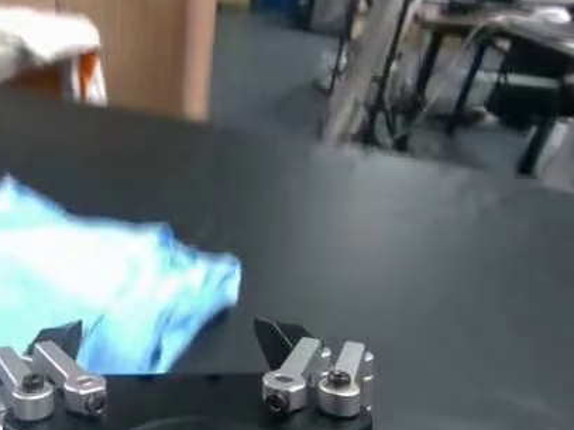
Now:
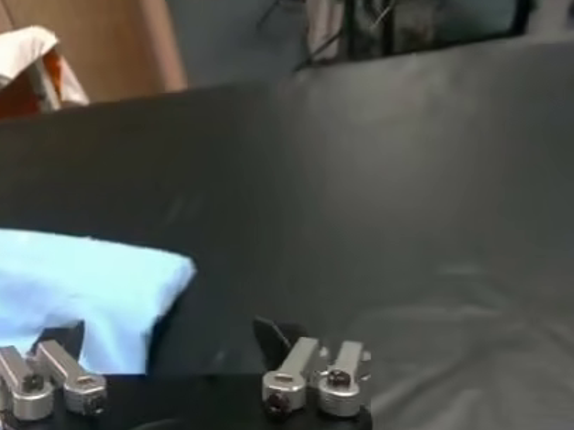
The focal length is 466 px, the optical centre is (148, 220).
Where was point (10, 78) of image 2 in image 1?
[45, 60]
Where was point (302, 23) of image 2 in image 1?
[321, 115]
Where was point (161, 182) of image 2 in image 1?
[189, 208]
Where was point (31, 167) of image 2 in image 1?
[52, 147]
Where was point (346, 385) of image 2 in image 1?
on the gripper
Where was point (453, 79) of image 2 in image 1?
[502, 207]
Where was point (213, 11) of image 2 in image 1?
[243, 76]
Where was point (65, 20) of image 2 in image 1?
[110, 30]
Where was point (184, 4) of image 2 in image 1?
[217, 60]
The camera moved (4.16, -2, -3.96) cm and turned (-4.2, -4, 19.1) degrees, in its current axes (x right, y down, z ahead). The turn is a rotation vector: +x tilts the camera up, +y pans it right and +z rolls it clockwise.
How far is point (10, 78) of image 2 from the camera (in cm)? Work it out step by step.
In image 1: (45, 60)
Lens distortion: small
Without the rotation = (45, 60) rotated by (4.2, 4, -19.1) degrees = (23, 63)
Disparity in y = 63 - 78 = -15 px
Pixels from centre = 63 - 220 = -157 px
Depth = (focal length × move down - pixels from centre × move ahead) / disparity = (466 × (-2) - (-157) × (-3.96)) / (-15) = (-932 - 621.72) / (-15) = -1553.72 / (-15) = 103.6 cm
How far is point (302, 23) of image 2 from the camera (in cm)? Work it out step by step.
In image 1: (321, 115)
Lens distortion: small
Without the rotation = (321, 115) rotated by (4.2, 4, -19.1) degrees = (311, 16)
Disparity in x = 311 - 302 = 9 px, too small to triangulate
Depth ≈ 295.5 cm
